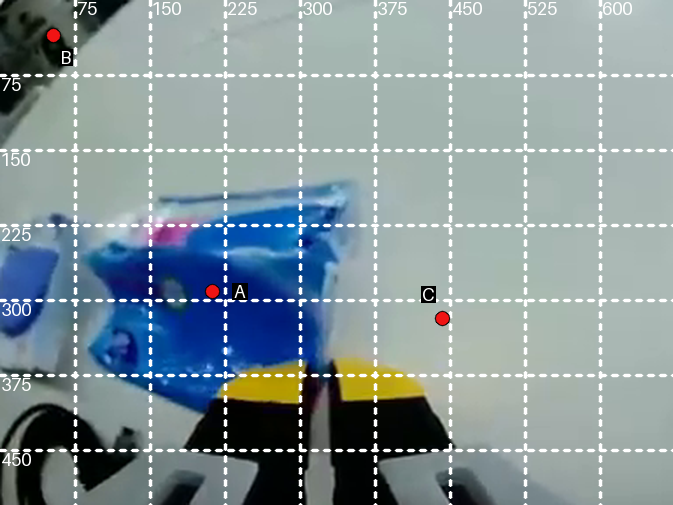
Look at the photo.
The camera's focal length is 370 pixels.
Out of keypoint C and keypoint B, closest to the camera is keypoint C.
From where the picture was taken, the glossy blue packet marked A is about 15 centimeters away.
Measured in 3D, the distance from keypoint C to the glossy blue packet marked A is 9 centimeters.
